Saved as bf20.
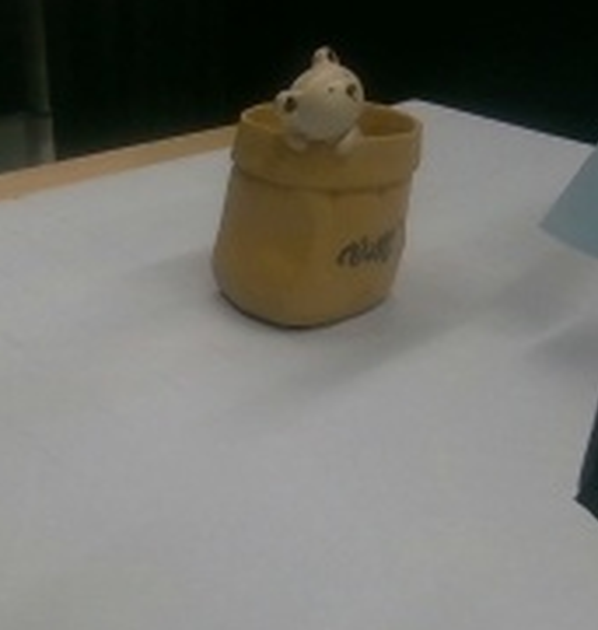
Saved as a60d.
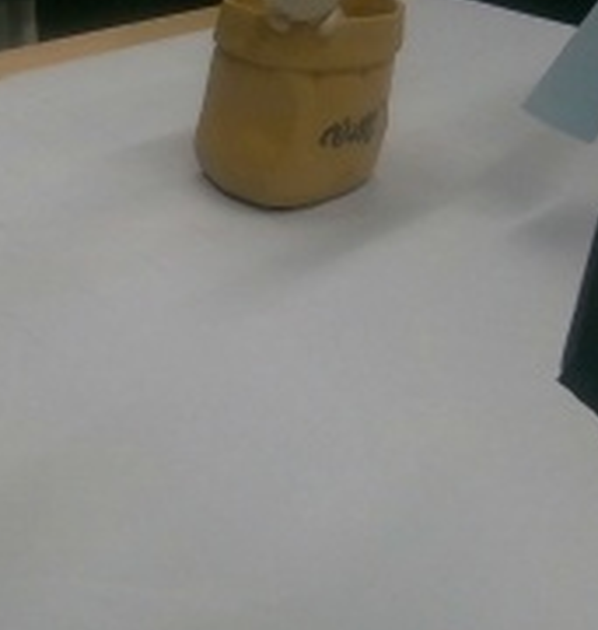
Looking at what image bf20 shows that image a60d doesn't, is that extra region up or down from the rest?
up
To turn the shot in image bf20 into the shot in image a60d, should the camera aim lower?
yes
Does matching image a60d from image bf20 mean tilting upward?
no
